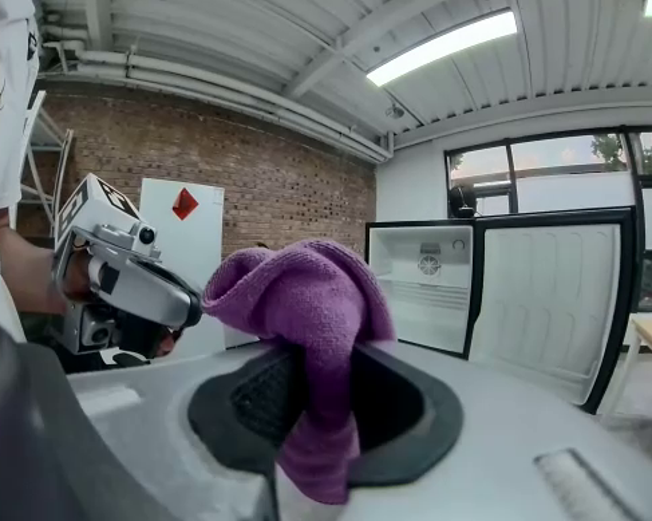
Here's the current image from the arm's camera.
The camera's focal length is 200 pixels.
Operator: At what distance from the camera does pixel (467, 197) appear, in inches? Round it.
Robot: 39 inches
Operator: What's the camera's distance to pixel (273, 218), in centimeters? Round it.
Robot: 210 centimeters
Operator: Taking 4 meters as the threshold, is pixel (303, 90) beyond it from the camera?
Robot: No
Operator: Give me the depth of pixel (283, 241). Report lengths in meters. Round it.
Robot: 2.22 meters
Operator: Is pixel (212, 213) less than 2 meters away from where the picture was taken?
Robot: Yes
